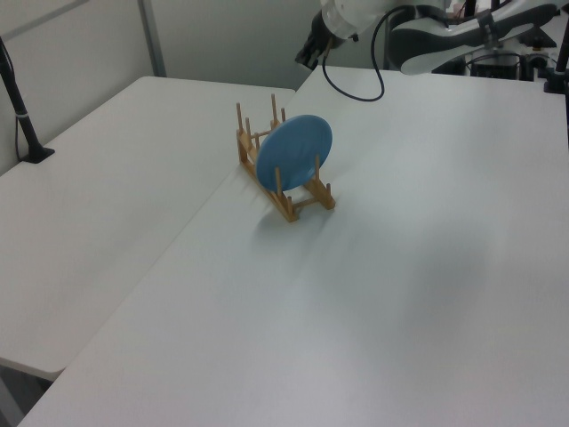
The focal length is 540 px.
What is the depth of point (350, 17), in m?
0.921
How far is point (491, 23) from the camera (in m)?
0.839
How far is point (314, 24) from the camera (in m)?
1.014
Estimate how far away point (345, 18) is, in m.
0.927
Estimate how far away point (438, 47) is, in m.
0.871
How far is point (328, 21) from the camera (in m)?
0.961
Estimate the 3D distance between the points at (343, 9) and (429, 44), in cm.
16.0
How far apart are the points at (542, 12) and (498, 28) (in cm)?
6.4
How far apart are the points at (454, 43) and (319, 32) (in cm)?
25.7
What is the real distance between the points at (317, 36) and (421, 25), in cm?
21.3
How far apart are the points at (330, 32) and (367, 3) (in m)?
0.125
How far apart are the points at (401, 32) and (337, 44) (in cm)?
16.0
